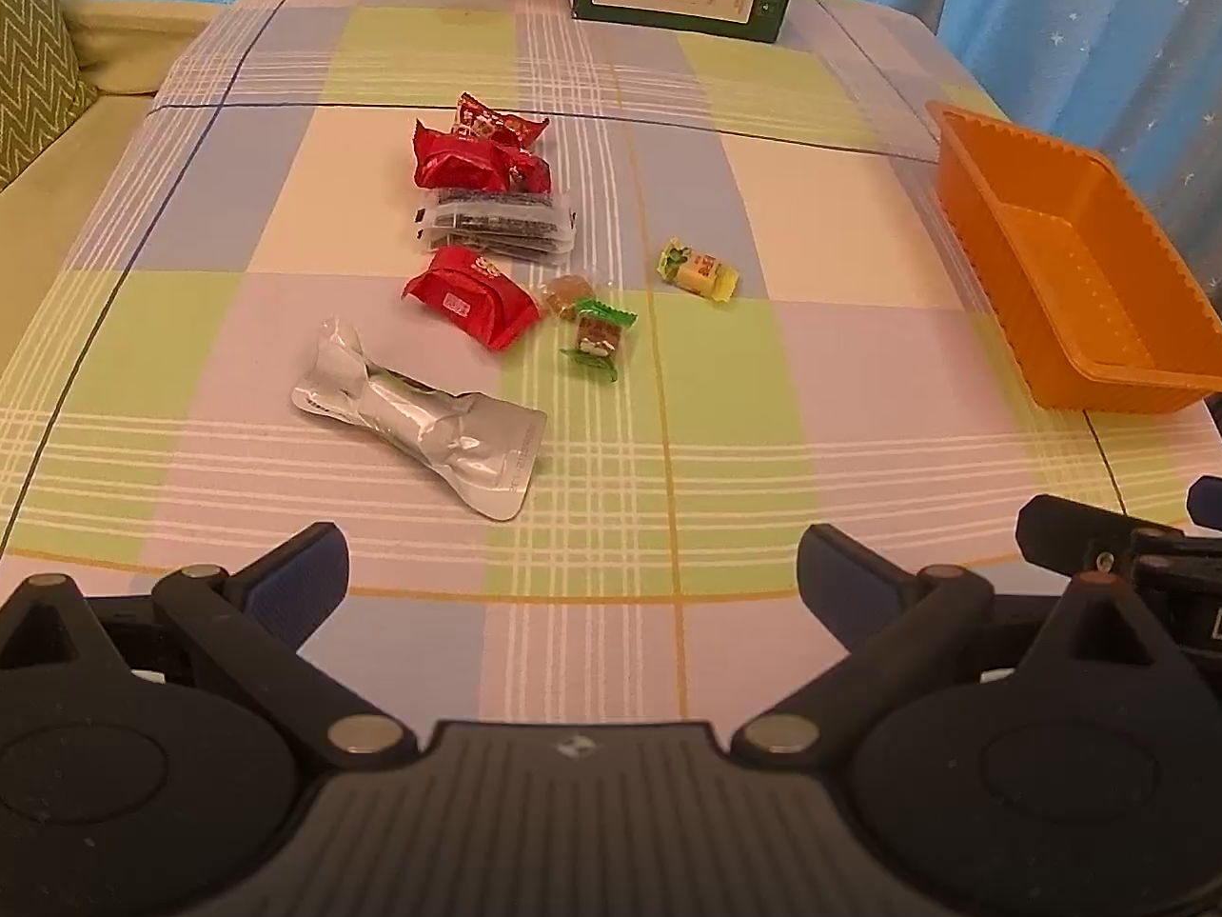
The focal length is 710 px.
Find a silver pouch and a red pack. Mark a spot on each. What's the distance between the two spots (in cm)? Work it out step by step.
Silver pouch: pixel (479, 440), depth ≈ 29.6 cm
Red pack: pixel (463, 286), depth ≈ 34.5 cm
Difference across the image ≈ 7.1 cm
Depth difference = 34.5 - 29.6 = 4.9 cm
Distance = √(difference across the image² + depth difference²) = √(7.1² + 4.9²) = 8.6 cm
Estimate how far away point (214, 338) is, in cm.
33.3
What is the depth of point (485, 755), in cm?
5.7
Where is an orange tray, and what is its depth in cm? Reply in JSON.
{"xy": [1108, 325], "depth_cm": 44.3}
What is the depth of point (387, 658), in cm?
24.9
